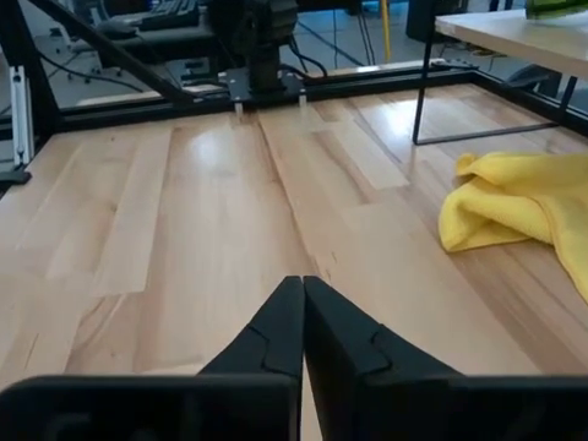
**Is the spot at <28, 85> farther from the camera than the spot at <103, 104>, or is it the other way around?**
the spot at <103, 104>

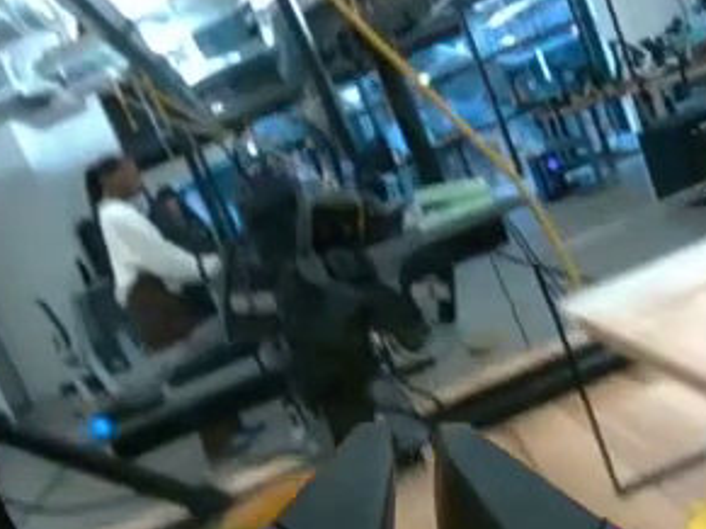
**Is the spot at <493, 81> farther from the camera than the spot at <527, 430>, or is it the other way around?**
the spot at <493, 81>

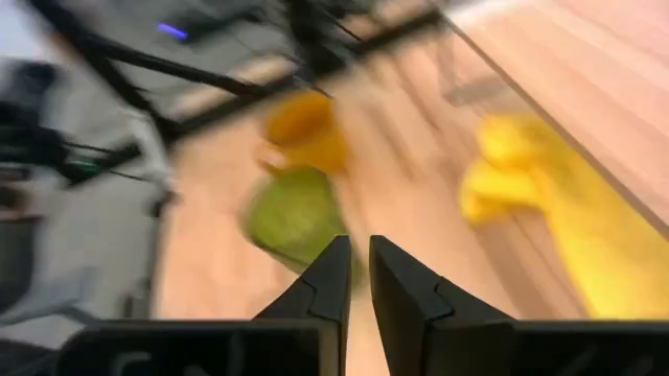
**Is the spot at <228, 131> farther from the camera than the spot at <649, 85>, or is it the other way around?**
the spot at <228, 131>

